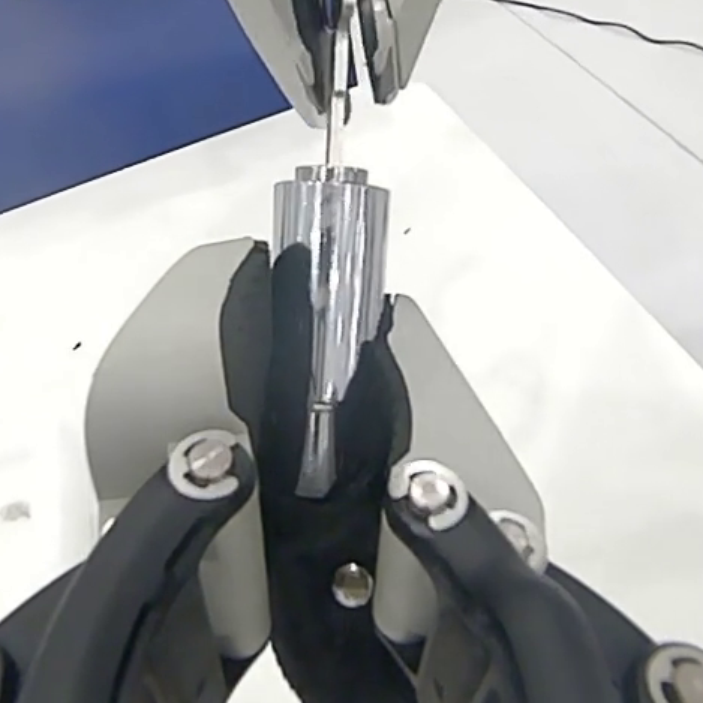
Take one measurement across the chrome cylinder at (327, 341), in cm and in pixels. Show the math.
Physical span ≈ 5.0 cm
Edge pixels: (323, 494), (332, 167)
Apparent span = √((332 − 323)² + (494 − 167)²) = 327 px
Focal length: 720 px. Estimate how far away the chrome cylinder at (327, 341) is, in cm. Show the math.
Distance = focal length × physical span ÷ apparent span = 720 × 5.0 ÷ 327 = 11.0 cm
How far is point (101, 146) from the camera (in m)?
0.699
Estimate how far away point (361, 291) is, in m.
0.110
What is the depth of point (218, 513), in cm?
8.6
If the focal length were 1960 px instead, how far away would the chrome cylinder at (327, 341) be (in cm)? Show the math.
Distance = focal length × physical span ÷ apparent span = 1960 × 5.0 ÷ 327 = 30.0 cm
